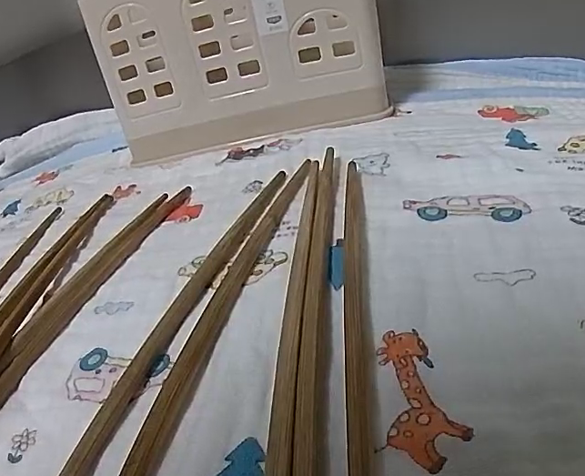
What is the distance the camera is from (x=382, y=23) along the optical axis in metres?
0.446

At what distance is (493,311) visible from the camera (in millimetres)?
178

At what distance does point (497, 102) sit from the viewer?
372 mm

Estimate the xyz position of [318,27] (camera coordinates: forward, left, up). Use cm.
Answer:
(34.8, -1.2, 13.8)

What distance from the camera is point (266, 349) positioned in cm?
18.9

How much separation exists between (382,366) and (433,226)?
3.43 inches

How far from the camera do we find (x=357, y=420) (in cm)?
14.8

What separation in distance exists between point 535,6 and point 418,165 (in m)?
0.238

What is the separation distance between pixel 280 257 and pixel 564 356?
4.89 inches

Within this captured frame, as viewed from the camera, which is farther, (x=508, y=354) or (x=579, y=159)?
(x=579, y=159)

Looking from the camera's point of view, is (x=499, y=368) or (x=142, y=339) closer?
(x=499, y=368)

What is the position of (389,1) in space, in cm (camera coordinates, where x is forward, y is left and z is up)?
(43.7, -7.1, 20.2)

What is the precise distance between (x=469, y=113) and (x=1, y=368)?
313 mm

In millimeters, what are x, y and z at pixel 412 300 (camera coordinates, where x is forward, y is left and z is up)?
(194, -42, -22)

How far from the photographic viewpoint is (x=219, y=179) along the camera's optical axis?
33.9 centimetres

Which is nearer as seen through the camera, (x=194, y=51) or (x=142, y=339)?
(x=142, y=339)

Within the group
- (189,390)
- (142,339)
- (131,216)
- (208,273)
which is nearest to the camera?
(189,390)

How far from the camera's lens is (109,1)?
34.5 cm

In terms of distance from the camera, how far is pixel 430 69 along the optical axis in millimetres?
441

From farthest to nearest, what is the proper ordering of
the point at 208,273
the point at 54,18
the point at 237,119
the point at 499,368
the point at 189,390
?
1. the point at 54,18
2. the point at 237,119
3. the point at 208,273
4. the point at 189,390
5. the point at 499,368

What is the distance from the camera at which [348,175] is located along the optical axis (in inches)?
11.35

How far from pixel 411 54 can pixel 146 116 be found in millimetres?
220

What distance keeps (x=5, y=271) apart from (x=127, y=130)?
0.139m
